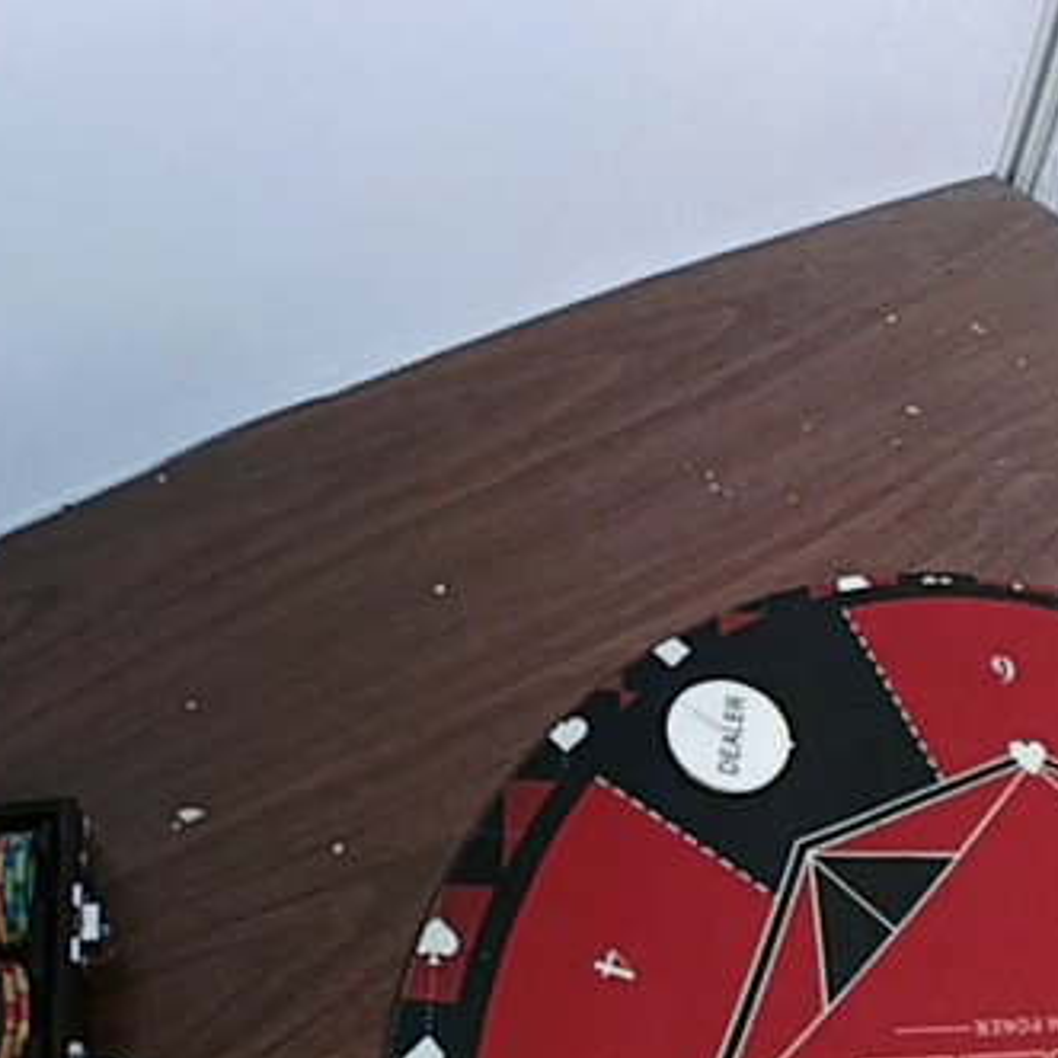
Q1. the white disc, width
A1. About 4.7 cm.

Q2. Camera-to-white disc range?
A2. 38.5 cm.

